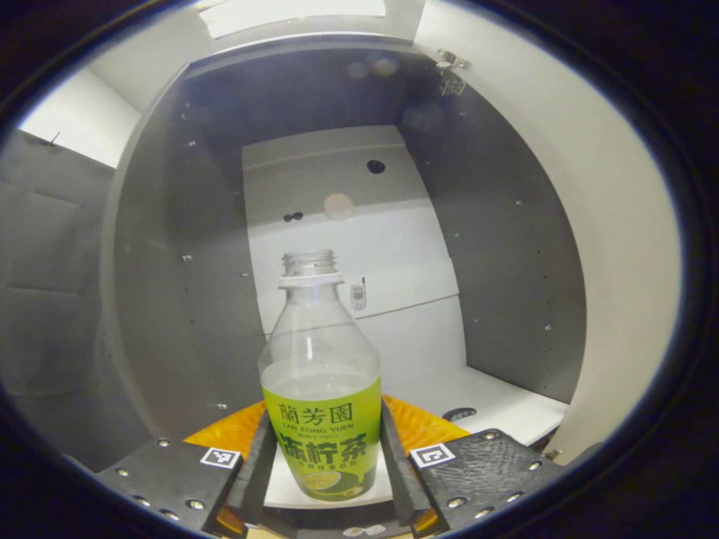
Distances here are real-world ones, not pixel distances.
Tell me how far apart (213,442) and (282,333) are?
74mm

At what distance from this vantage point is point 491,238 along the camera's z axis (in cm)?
31.6

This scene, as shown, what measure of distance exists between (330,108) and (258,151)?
0.203 metres

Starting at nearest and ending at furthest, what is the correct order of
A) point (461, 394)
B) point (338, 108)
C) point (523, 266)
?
point (523, 266) → point (461, 394) → point (338, 108)

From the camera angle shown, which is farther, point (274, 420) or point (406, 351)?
point (406, 351)

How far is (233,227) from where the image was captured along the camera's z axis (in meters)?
0.340

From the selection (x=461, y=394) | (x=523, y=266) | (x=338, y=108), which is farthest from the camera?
(x=338, y=108)

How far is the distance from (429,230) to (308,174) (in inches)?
10.95

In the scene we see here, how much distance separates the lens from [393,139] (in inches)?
19.47

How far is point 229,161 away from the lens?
36.2 cm

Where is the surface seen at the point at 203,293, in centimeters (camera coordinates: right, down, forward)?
(-16.1, 2.8, 21.0)

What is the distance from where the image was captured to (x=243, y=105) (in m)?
0.298

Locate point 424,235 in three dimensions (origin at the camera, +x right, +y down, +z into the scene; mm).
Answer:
(128, -75, 454)

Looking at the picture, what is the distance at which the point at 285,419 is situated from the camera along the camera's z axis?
0.082 meters

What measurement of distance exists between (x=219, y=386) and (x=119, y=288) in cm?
15.1

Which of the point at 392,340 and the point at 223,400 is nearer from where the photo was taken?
the point at 223,400

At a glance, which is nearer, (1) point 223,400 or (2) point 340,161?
(1) point 223,400

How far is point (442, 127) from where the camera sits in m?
0.328

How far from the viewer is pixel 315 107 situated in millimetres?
374

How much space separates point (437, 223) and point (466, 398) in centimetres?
36.9

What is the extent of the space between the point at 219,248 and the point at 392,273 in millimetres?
292

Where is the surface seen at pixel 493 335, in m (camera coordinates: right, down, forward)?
(0.227, 0.121, 0.342)

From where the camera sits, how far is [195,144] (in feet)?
0.722
